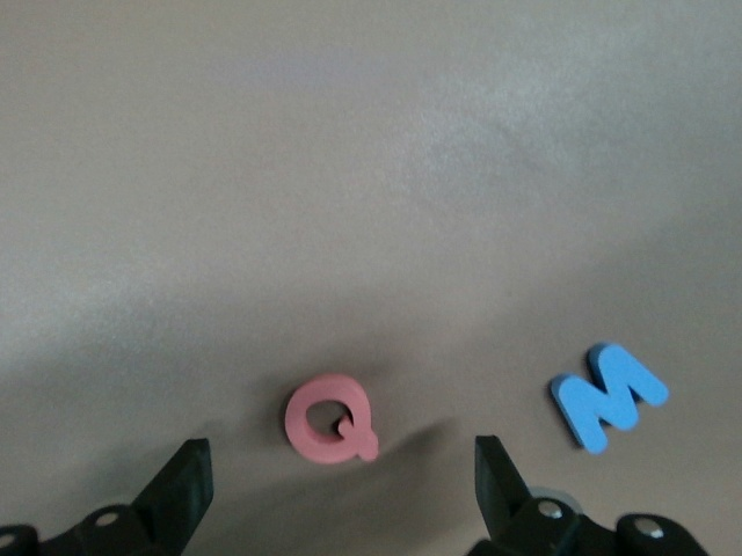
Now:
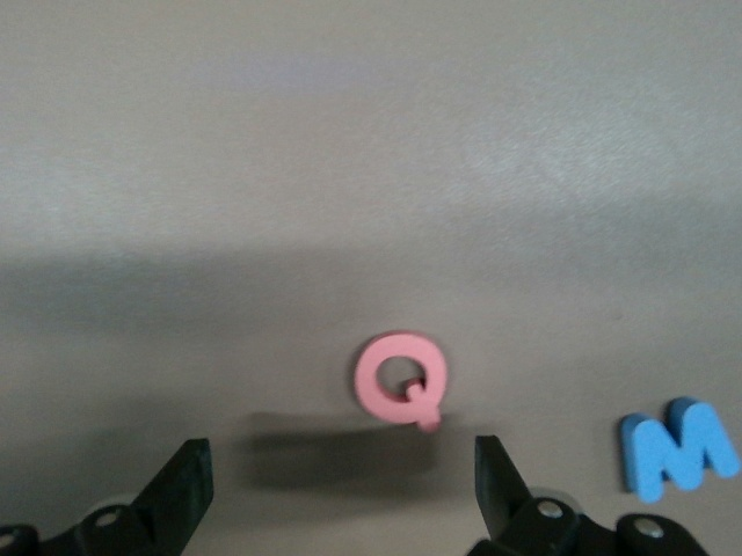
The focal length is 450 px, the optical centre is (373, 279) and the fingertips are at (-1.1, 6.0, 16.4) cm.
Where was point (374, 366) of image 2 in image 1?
[301, 417]
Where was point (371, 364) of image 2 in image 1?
[298, 416]
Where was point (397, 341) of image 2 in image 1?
[312, 388]
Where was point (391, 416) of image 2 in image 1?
[332, 457]
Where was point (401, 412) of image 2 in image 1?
[341, 450]
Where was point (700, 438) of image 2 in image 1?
[622, 377]
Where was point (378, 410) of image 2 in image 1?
[319, 456]
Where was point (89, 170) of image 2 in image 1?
out of view
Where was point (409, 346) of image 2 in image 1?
[325, 390]
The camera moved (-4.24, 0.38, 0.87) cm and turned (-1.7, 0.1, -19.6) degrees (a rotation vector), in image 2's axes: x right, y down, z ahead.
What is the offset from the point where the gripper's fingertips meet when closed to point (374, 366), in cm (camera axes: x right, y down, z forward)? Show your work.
Same point in image 1: (301, 417)
Lens distortion: small
Without the rotation = (301, 417) rotated by (1.7, -0.1, 19.6) degrees = (261, 371)
Disparity in x = 261 − 374 = -113 px
Pixels from centre = 261 − 373 = -112 px
Depth = (focal length × move right − pixels from centre × move ahead) / disparity = (450 × (-4.24) − (-112) × 0.87) / (-113) = (-1908 − (-97.44)) / (-113) = -1810.56 / (-113) = 16.0 cm
Right of the camera = (x − centre x) × depth / focal length = (374 − 373) × 16.0 / 450 = 0.0 cm
Down from the camera = (y − centre y) × depth / focal length = (366 − 279) × 16.0 / 450 = 3.1 cm
From the fingertips = (right, down, depth) − fingertips = (0.0, 3.1, 16.0) − (-1.1, 6.0, 16.4) = (1.1, -2.9, -0.4) cm
Between the fingers? no
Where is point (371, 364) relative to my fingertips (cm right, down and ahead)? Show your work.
Same point in image 1: (298, 416)
Lens distortion: small
Without the rotation = (298, 416) rotated by (1.7, -0.1, 19.6) degrees = (259, 369)
Disparity in x = 259 − 371 = -112 px
Pixels from centre = 259 − 373 = -114 px
Depth = (focal length × move right − pixels from centre × move ahead) / disparity = (450 × (-4.24) − (-114) × 0.87) / (-112) = (-1908 − (-99.18)) / (-112) = -1808.82 / (-112) = 16.2 cm
Right of the camera = (x − centre x) × depth / focal length = (371 − 373) × 16.2 / 450 = -0.1 cm
Down from the camera = (y − centre y) × depth / focal length = (364 − 279) × 16.2 / 450 = 3.1 cm
From the fingertips = (right, down, depth) − fingertips = (-0.1, 3.1, 16.2) − (-1.1, 6.0, 16.4) = (1.0, -2.9, -0.2) cm
Between the fingers? no
